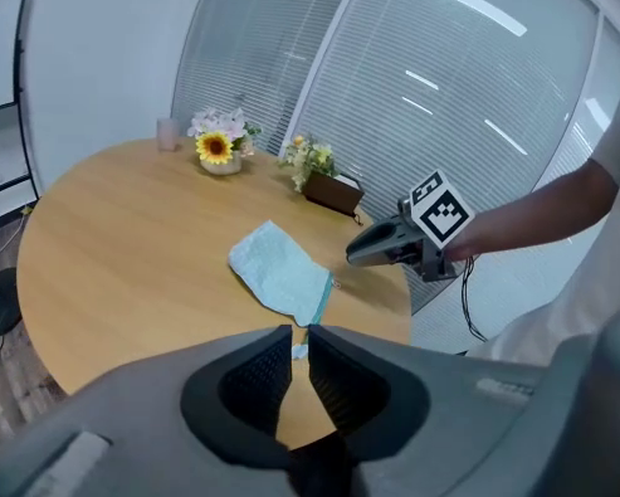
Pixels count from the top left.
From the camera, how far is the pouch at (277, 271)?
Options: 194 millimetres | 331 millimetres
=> 331 millimetres
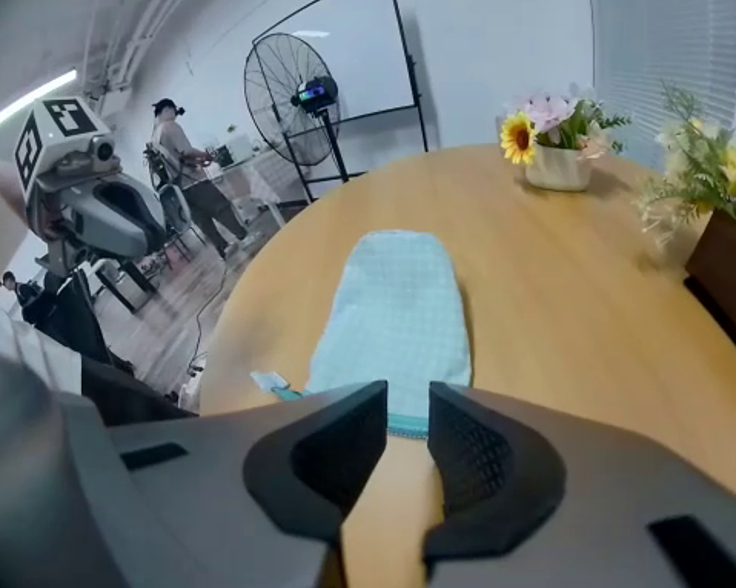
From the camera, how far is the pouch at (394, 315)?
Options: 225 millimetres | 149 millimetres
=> 225 millimetres
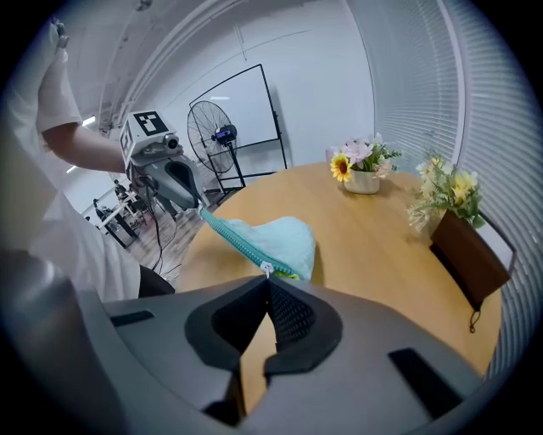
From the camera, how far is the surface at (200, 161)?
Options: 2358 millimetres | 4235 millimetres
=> 2358 millimetres
